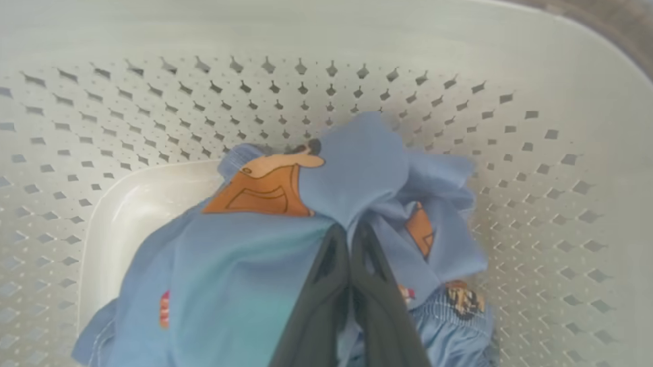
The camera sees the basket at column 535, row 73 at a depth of 0.112 metres.
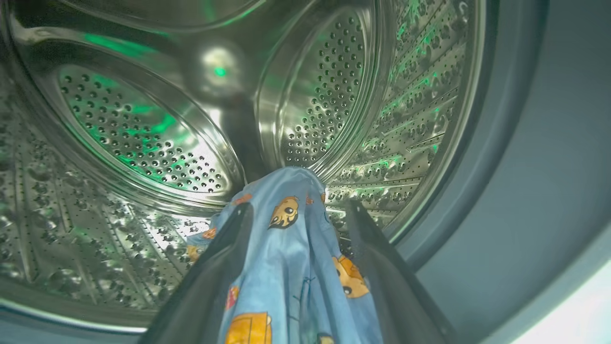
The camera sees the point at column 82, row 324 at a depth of 0.144 metres.
